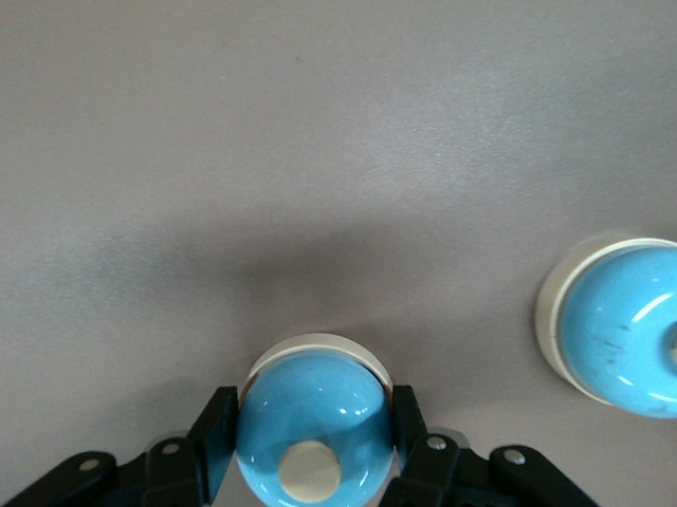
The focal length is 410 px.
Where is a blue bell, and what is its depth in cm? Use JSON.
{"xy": [313, 423], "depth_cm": 12.9}
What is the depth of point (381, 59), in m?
0.150
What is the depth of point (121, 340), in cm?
16.6
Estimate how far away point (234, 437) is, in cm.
14.8
